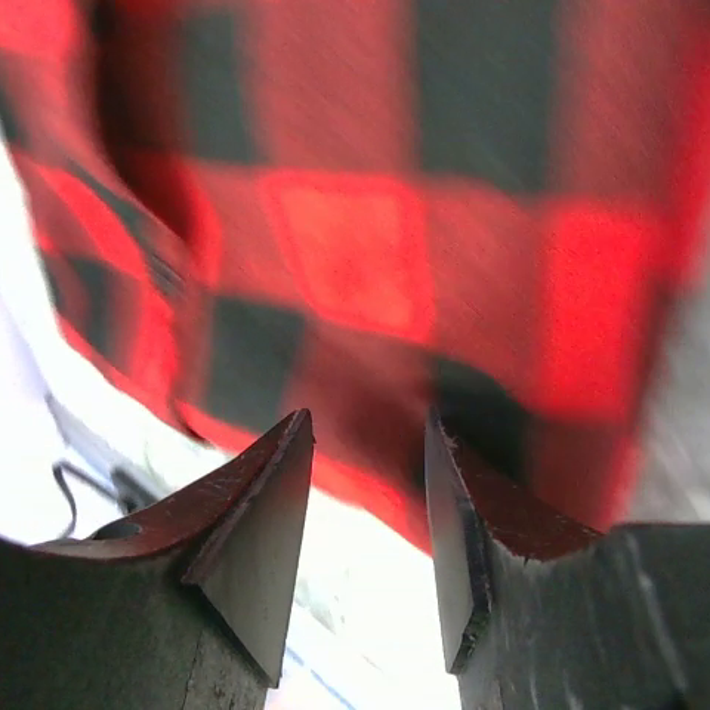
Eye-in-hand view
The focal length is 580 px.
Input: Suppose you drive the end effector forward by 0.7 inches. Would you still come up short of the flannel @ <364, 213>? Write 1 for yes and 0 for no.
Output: 1
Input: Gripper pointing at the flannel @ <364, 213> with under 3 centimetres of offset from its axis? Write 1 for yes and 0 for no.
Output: 0
